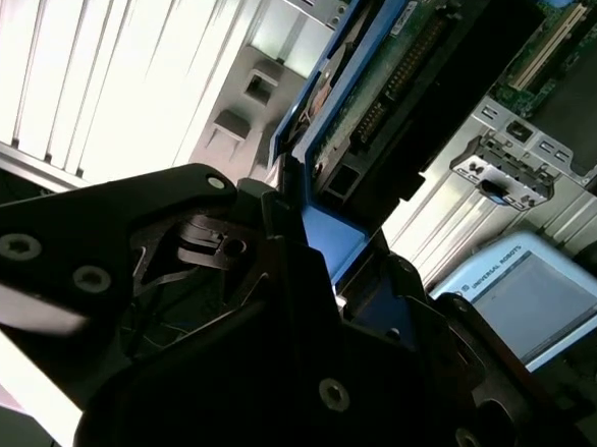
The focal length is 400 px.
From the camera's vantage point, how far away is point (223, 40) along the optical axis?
41.9 centimetres

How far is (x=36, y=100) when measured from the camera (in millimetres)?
452

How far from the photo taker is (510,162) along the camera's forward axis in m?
0.348

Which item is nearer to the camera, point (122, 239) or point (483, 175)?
point (122, 239)

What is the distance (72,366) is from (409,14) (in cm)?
13.0

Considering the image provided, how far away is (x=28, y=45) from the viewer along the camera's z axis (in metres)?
0.424

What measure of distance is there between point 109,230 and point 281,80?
0.388 m

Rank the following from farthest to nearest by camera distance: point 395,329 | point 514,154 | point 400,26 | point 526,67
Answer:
point 526,67 > point 514,154 > point 400,26 > point 395,329

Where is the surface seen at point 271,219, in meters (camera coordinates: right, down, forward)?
(-0.007, -0.001, 0.109)

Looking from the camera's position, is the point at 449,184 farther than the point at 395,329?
Yes

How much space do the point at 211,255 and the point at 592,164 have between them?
32.6cm

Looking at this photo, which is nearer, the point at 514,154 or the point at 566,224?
the point at 514,154

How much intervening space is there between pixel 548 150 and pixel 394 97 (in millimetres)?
233

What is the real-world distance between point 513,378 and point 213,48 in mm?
416

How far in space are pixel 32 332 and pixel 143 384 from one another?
22 millimetres

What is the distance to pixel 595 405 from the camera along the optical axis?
180.2cm

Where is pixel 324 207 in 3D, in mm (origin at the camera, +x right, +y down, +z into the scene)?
(9, -5, 134)

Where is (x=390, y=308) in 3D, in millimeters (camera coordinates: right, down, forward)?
(26, 24, 113)

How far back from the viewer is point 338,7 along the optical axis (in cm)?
25.1

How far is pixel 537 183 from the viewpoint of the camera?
0.355m

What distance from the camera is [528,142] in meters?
0.292

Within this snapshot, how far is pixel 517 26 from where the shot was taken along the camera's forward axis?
0.106 meters

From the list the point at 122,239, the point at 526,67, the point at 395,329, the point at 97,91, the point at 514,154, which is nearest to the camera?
the point at 122,239
